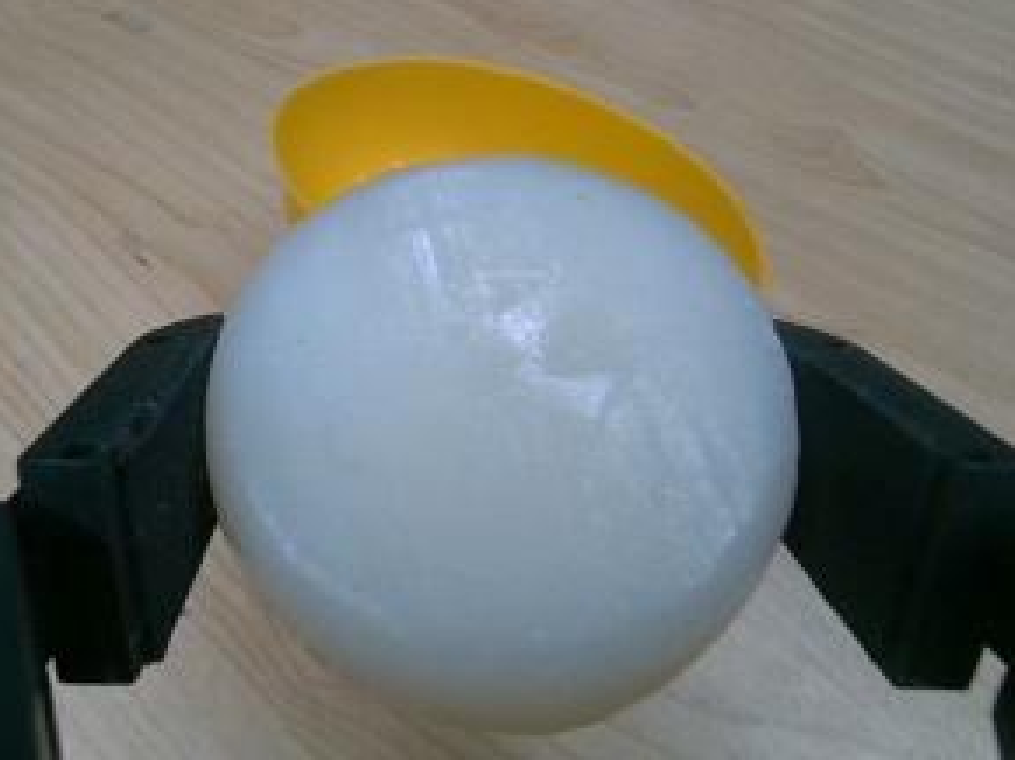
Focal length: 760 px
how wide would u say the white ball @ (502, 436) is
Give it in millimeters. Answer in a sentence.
The white ball @ (502, 436) is approximately 60 millimeters in width.

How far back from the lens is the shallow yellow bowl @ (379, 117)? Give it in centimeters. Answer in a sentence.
The camera sees the shallow yellow bowl @ (379, 117) at a depth of 21.2 centimeters.

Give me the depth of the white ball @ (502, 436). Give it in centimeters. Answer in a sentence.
From where the picture was taken, the white ball @ (502, 436) is about 7.3 centimeters away.

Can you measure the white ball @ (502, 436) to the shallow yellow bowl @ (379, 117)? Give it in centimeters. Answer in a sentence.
The distance from the white ball @ (502, 436) to the shallow yellow bowl @ (379, 117) is 15.7 centimeters.

